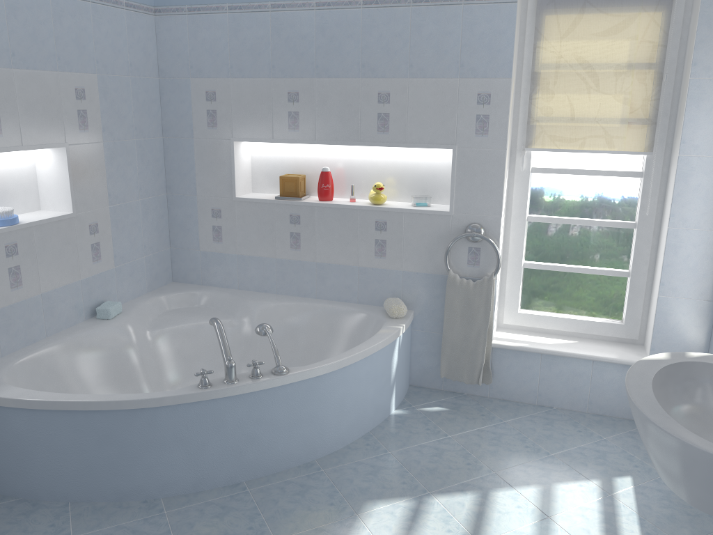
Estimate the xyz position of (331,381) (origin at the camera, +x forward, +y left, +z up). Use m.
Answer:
(2.73, 0.11, -0.50)

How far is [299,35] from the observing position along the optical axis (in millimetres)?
3221

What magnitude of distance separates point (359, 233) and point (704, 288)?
1.71m

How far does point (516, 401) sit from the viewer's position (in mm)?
3325

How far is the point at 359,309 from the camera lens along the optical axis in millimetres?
3406

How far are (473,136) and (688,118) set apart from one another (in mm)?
953

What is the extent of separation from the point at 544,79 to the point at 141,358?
2473 millimetres

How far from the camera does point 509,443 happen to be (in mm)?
2916

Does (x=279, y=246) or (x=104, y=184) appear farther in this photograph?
(x=279, y=246)

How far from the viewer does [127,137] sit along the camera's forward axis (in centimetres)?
334

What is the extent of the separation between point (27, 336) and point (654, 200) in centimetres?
305

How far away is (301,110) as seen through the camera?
131 inches

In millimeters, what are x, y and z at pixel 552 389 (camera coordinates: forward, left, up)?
(3242, -1029, -638)

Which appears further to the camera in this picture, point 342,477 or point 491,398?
point 491,398

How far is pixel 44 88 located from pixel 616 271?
9.51 ft

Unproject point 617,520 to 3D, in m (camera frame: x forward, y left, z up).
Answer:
(2.38, -1.01, -0.98)

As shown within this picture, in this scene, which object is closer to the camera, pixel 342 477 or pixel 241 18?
pixel 342 477

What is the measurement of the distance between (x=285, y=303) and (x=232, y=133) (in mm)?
1004

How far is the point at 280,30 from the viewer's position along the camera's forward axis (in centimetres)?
325

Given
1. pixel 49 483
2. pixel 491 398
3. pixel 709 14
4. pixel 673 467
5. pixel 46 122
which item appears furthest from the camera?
pixel 491 398

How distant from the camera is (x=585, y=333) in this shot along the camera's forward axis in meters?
3.30

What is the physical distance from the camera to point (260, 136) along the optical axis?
3.43 metres

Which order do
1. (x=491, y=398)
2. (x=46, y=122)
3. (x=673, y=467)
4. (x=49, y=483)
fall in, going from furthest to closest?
(x=491, y=398) > (x=46, y=122) > (x=49, y=483) > (x=673, y=467)
